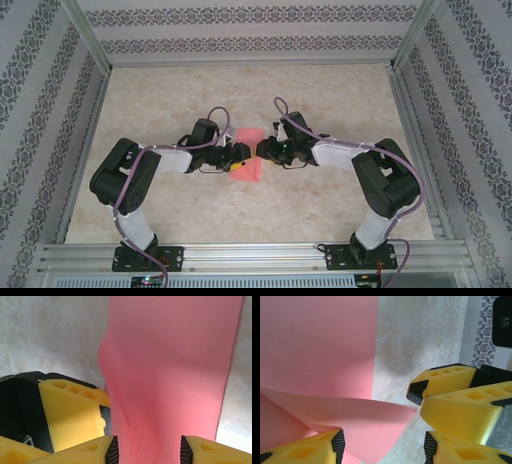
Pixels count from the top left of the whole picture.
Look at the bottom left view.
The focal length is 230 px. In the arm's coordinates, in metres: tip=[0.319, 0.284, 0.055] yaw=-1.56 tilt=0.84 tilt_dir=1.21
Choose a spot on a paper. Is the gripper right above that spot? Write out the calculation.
Paper: pixel (179, 320)
Spot straight below the gripper: (208, 414)
Offset right in the picture ≈ -0.020 m
Offset up in the picture ≈ 0.049 m
Picture right, in the arm's axes = (cos(yaw), sin(yaw)) = (cos(-1.56), sin(-1.56)) = (0.011, -1.000)
Picture up, in the arm's axes = (-sin(yaw), cos(yaw)) = (1.000, 0.011)
Move = offset right · picture right + offset up · picture up = -0.020 · (0.011, -1.000) + 0.049 · (1.000, 0.011) = (0.049, 0.021) m
New position = tip + move = (0.319, 0.284) + (0.049, 0.021) = (0.368, 0.305) m
Length of the move = √(0.049² + 0.021²) = 0.053 m
Lined up (within 0.02 m)? 0.053 ≥ 0.02, so no
